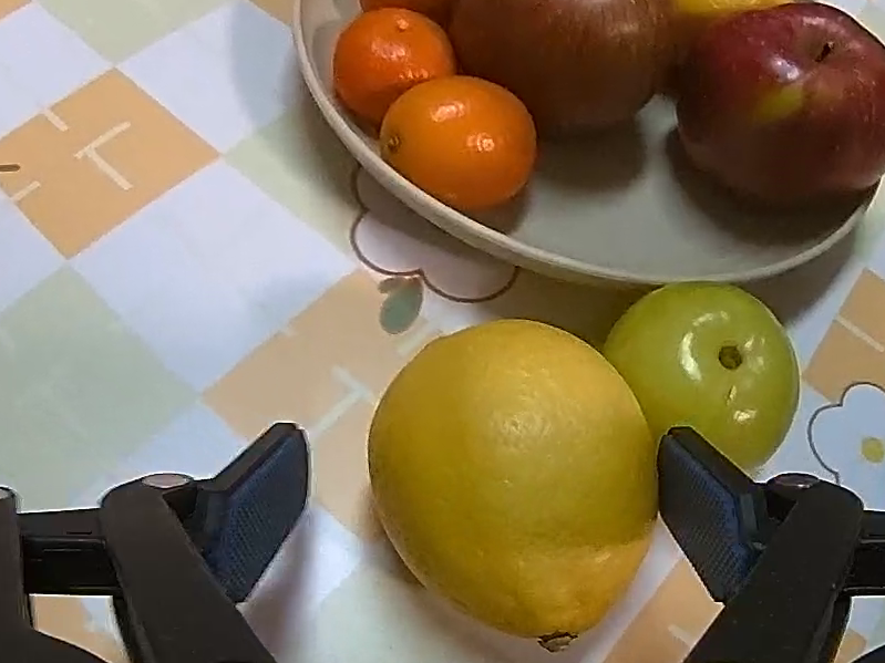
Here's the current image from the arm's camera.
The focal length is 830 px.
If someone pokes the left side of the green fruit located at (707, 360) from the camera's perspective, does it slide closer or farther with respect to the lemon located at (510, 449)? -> Farther.
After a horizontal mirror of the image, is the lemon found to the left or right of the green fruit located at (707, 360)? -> Right.
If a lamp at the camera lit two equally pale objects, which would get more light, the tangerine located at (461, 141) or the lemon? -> The lemon.
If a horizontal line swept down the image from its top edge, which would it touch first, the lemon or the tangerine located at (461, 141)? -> The tangerine.
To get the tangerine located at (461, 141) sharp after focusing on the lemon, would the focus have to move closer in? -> No.
